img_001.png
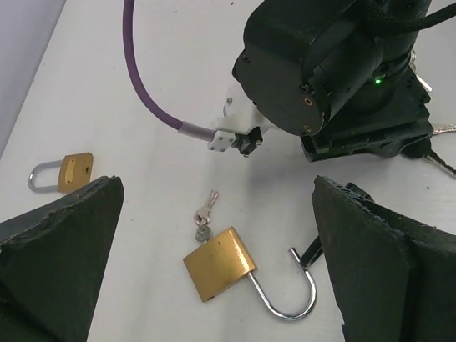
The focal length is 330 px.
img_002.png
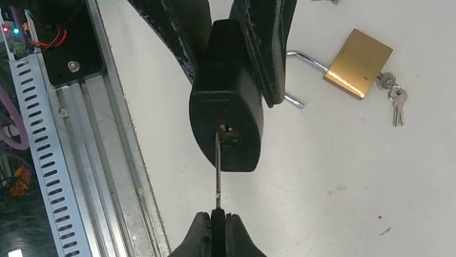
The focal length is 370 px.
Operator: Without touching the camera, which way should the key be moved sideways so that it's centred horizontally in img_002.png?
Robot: left
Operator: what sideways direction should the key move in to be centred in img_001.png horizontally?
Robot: left
